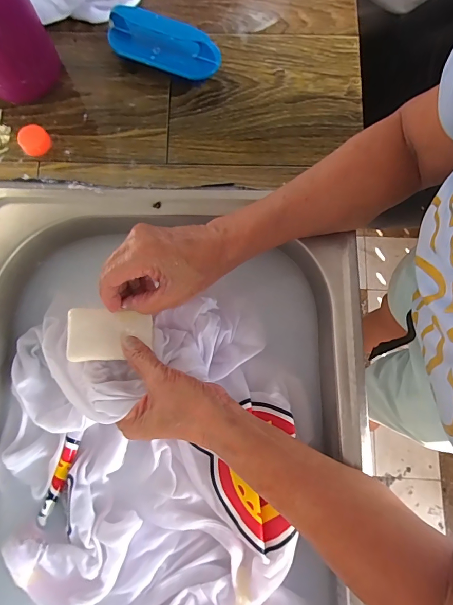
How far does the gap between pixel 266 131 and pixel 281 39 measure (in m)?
0.127

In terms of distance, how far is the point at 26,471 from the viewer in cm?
35.0

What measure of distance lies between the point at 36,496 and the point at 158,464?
0.124 metres

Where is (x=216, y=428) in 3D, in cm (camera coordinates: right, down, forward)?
(-0.7, 9.9, 27.0)

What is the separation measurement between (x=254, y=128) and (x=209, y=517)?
1.344 feet

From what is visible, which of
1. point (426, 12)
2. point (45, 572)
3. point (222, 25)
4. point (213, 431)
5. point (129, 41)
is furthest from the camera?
point (426, 12)

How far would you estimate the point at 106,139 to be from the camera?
38.4 cm

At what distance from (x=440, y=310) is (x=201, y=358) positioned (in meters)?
0.216

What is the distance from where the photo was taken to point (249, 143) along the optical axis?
385mm

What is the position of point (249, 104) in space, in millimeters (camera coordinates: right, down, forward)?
(26, -226, 395)

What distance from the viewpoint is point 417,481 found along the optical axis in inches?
41.83

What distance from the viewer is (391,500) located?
284mm

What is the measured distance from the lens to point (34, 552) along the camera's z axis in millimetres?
332

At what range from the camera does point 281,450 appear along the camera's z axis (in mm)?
286

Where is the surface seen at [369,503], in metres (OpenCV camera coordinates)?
(0.113, 0.158, 0.272)

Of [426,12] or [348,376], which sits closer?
[348,376]

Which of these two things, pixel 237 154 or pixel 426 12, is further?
pixel 426 12

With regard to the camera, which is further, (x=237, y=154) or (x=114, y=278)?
(x=237, y=154)

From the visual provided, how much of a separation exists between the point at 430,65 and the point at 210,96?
2.385 ft

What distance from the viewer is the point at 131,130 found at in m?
0.385

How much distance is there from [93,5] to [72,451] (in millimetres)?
497

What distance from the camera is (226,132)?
1.266 feet

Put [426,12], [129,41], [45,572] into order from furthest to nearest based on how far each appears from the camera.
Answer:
1. [426,12]
2. [129,41]
3. [45,572]
